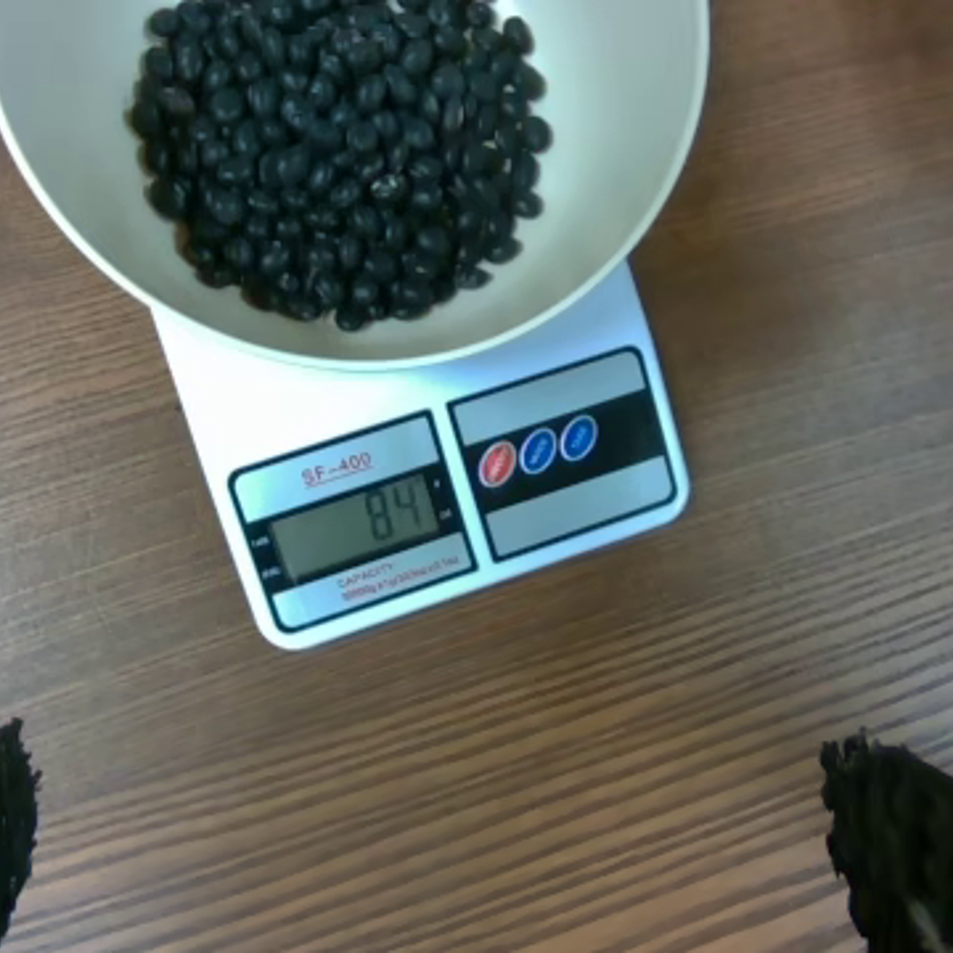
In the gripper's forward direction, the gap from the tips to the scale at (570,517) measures eighteen centimetres.
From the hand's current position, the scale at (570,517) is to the right.
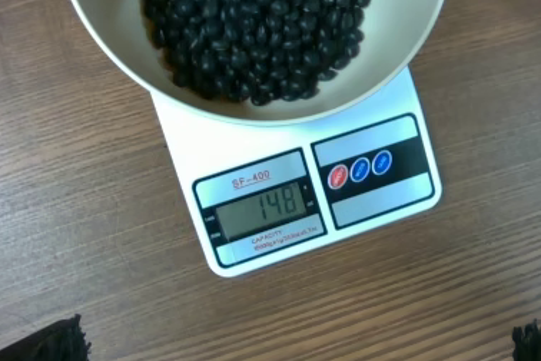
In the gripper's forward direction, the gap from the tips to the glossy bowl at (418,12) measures sixteen centimetres.
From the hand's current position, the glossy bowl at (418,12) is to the right.
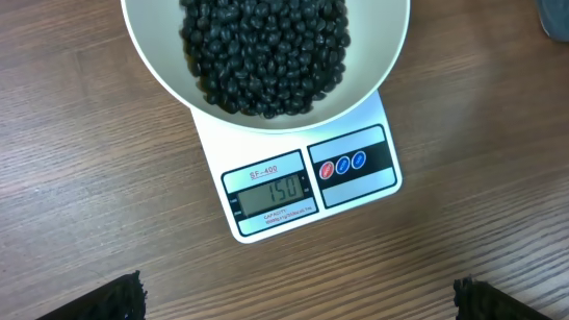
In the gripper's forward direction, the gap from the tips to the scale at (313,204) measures seventeen centimetres.
